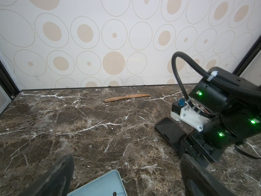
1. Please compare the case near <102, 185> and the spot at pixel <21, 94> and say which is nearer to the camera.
case near <102, 185>
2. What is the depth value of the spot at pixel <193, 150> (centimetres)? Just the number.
26.6
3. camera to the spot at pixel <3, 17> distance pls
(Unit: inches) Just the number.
13.0
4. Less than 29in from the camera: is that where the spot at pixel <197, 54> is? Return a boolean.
True
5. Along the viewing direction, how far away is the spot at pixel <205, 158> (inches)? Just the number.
9.9
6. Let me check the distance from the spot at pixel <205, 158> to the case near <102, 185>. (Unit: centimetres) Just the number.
24.3
